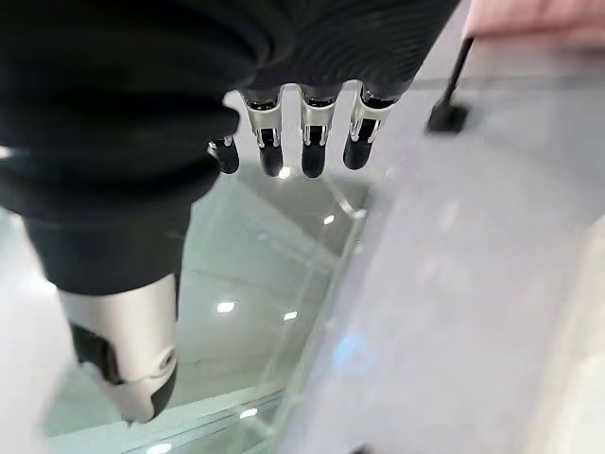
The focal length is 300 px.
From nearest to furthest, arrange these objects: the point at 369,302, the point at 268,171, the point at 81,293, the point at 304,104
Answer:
the point at 81,293 → the point at 304,104 → the point at 268,171 → the point at 369,302

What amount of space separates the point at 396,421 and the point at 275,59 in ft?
1.784

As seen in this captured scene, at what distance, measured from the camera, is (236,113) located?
2.82 inches

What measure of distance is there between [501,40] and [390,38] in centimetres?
62.9

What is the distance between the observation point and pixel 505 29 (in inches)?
19.48

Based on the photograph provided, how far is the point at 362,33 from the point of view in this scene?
0.068m

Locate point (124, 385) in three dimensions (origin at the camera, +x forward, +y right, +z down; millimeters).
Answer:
(87, -48, 42)

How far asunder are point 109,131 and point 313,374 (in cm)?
59.3

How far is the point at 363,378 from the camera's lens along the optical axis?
51.3 centimetres

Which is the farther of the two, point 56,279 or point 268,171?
point 268,171

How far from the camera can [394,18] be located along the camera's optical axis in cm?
6.6

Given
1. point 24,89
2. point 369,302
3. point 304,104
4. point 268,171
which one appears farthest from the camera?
point 369,302

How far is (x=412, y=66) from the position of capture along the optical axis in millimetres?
83

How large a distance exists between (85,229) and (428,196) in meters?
0.584

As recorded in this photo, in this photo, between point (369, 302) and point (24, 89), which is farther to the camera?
point (369, 302)

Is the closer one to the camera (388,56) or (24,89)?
(24,89)

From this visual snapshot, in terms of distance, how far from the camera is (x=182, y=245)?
0.078 metres

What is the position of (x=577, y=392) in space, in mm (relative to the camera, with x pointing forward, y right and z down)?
(296, 293, 154)

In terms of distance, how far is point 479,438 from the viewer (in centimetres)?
41.0

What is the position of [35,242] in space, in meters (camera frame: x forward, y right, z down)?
(0.058, -0.049, 0.000)

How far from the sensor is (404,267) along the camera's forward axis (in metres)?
0.536

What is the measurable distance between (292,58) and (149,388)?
10.1cm

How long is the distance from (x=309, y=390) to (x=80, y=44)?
24.06 inches
